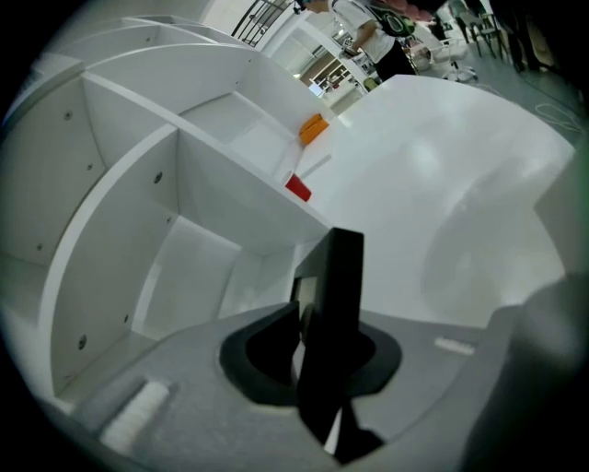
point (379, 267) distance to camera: 14.7 cm
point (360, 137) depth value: 30.6 cm
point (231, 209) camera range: 20.1 cm
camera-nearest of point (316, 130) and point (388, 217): point (388, 217)
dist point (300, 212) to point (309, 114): 71.1 cm
